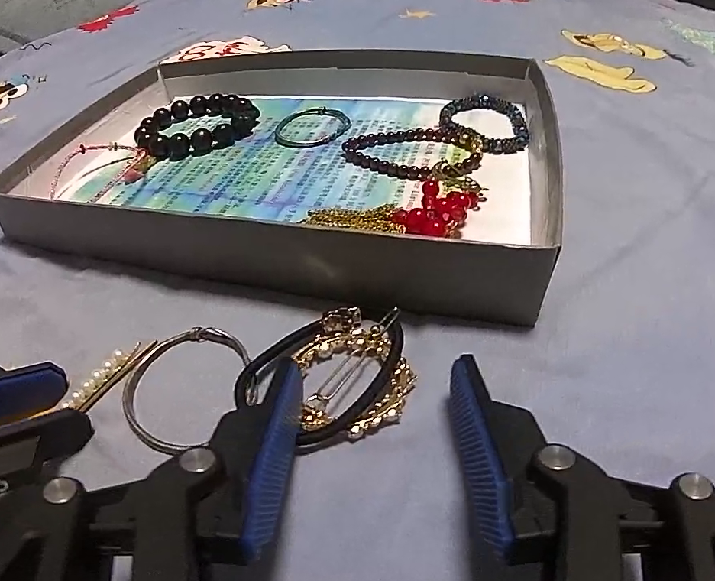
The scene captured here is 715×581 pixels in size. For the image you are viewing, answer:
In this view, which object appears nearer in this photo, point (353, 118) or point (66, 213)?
point (66, 213)

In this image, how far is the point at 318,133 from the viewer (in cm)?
27.3

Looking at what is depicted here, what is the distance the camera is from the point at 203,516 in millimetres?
69

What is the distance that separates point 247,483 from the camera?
78mm

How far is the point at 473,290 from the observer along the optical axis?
0.15 meters

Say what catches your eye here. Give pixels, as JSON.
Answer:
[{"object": "gold hoop", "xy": [359, 379]}]

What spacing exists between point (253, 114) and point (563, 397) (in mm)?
250

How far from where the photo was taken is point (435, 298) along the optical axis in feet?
0.51

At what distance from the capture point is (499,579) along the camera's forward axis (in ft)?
0.31

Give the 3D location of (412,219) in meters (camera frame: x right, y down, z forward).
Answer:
(0.023, -0.029, 0.192)

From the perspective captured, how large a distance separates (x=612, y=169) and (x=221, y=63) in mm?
282

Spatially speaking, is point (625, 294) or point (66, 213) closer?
point (625, 294)

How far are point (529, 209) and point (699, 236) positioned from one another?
0.09 m

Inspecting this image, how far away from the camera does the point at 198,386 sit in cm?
14.7

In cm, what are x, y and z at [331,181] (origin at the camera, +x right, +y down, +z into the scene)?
(-1.3, -5.4, 23.2)

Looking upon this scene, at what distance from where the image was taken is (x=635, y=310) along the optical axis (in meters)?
0.15

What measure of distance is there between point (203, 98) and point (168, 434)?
0.26 m

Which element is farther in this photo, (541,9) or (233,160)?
(541,9)
